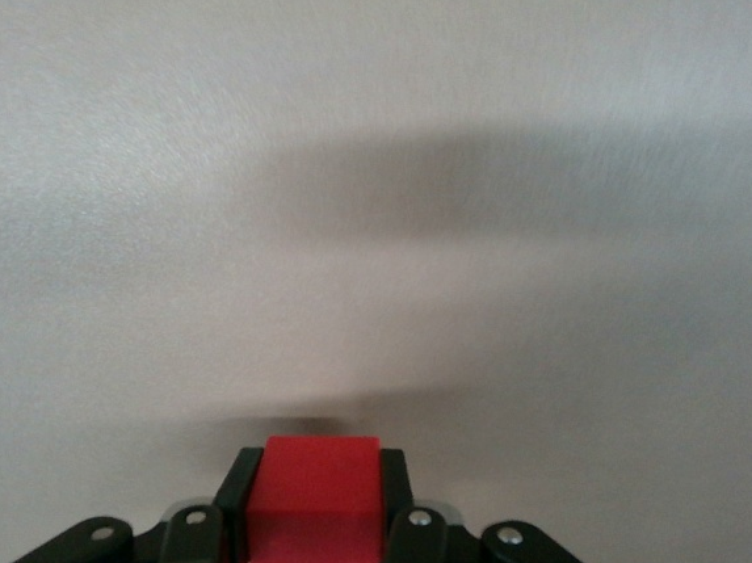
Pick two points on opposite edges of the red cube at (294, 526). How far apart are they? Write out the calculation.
Actual span ≈ 3.4 cm
Edges: (247, 526), (382, 526)
Span in the image = 382 - 247 = 135 px
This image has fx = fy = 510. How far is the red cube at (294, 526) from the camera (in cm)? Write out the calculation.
Depth = focal length * actual span / span in the image = 510 * 3.4 / 135 = 12.8 cm
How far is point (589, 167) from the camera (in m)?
0.157
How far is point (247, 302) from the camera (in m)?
0.173
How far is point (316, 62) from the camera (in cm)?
15.3
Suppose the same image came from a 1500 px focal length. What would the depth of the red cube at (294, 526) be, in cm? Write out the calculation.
Depth = focal length * actual span / span in the image = 1500 * 3.4 / 135 = 37.8 cm
